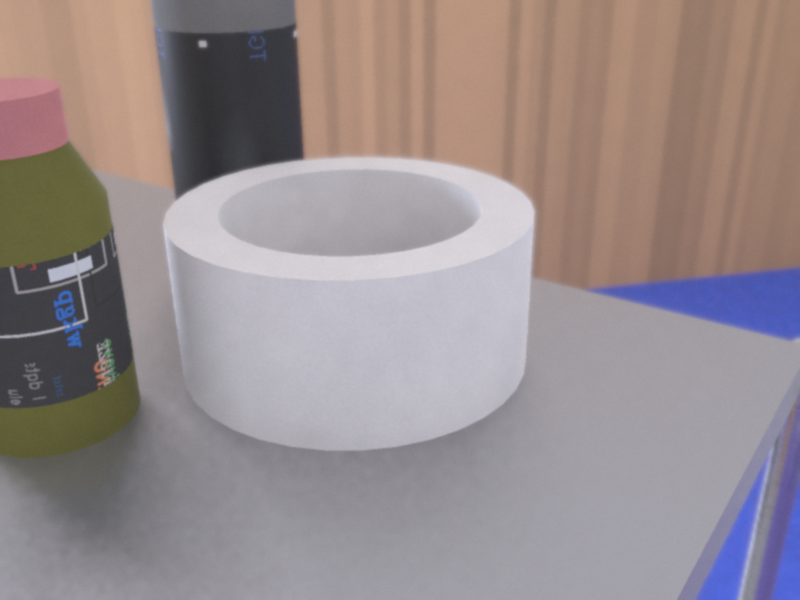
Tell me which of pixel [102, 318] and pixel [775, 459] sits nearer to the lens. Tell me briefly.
I'd say pixel [102, 318].
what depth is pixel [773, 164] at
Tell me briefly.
It's about 391.8 cm away.
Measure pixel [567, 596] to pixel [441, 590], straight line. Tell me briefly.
About 2.6 cm apart.
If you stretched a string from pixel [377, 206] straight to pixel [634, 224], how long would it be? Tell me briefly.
approx 378.0 cm
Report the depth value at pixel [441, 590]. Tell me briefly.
The depth is 17.5 cm.
